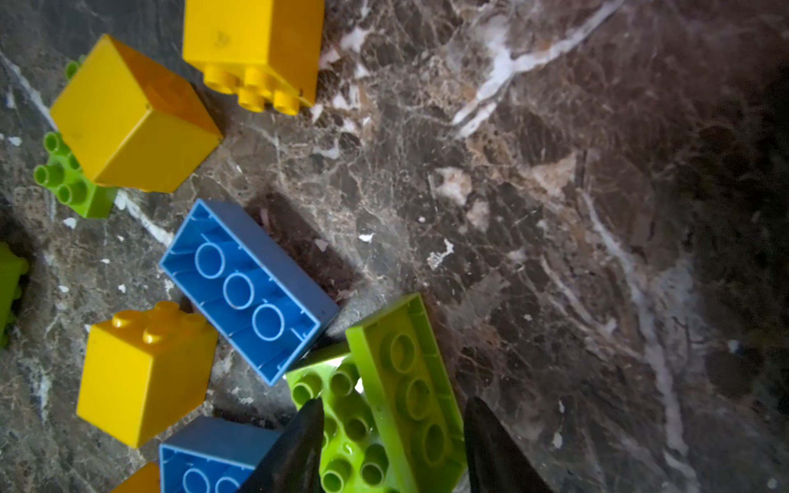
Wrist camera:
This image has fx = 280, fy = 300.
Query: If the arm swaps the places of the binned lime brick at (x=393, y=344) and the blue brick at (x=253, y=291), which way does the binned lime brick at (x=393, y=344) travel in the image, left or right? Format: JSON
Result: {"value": "left"}
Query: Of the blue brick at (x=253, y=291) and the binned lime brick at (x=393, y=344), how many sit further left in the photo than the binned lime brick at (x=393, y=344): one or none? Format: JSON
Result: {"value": "one"}
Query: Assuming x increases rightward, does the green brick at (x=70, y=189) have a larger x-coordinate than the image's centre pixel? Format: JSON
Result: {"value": "no"}
